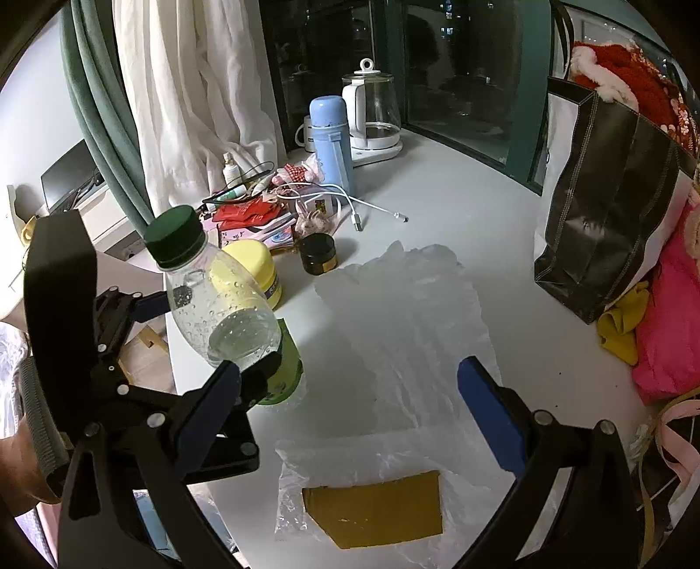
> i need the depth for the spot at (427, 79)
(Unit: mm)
Roughly 601 mm.
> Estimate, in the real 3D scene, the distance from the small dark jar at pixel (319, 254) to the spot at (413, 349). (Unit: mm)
I'd say 189 mm.
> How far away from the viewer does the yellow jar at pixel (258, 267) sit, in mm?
Estimated at 295 mm.
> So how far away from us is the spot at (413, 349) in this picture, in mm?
About 237 mm from the camera.
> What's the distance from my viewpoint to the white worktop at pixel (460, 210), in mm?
Depth: 465 mm.
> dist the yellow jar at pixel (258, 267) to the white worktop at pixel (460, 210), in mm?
roughly 379 mm
